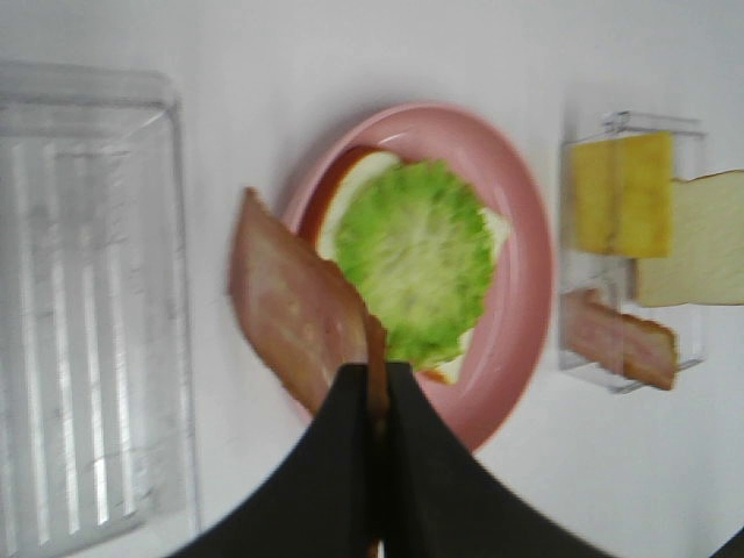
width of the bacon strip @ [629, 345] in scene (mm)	43
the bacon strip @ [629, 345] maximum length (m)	0.10
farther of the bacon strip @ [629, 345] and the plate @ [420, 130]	bacon strip
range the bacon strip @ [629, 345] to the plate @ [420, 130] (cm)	21
